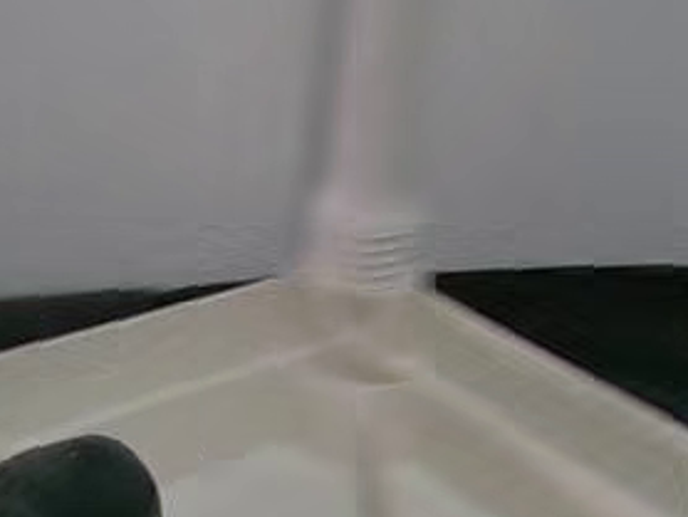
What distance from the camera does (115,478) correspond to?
0.300 ft

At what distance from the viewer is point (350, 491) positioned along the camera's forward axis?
0.320 m

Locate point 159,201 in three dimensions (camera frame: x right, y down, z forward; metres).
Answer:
(-0.078, -0.023, 0.428)

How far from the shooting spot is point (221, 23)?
40.5cm

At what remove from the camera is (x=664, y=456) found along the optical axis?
0.312 metres

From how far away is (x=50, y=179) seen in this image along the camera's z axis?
41.4 cm

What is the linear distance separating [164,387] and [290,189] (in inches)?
4.95

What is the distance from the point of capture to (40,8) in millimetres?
389

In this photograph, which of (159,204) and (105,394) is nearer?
(105,394)

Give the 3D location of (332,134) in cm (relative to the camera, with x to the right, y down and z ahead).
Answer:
(-0.4, -4.8, 40.0)

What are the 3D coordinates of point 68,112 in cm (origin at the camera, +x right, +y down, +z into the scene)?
(-11.0, -5.7, 40.6)

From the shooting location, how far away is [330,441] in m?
0.340

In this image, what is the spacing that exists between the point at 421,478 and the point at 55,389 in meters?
0.123

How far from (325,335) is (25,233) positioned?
0.137 meters

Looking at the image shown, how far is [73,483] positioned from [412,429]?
0.878 ft

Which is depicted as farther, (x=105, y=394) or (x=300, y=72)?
(x=300, y=72)

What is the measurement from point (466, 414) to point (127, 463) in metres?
0.264

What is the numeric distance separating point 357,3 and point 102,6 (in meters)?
0.099

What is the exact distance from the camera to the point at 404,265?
40.6 cm

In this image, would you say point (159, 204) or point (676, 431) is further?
point (159, 204)

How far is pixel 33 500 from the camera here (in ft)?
0.258
